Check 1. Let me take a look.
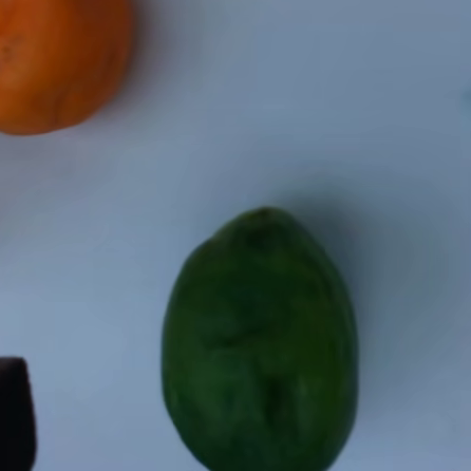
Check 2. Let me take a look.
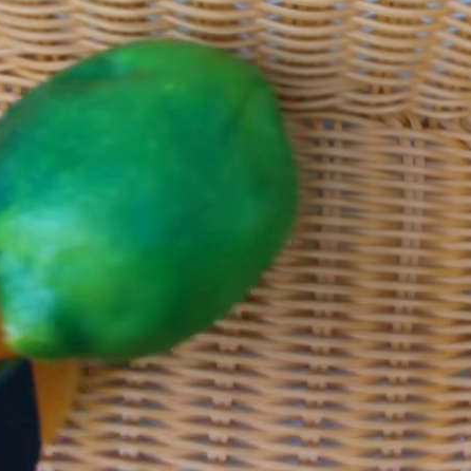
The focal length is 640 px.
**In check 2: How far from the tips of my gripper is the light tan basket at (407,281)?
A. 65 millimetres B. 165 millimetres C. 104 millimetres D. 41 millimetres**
C

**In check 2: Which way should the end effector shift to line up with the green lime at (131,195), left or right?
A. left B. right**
A

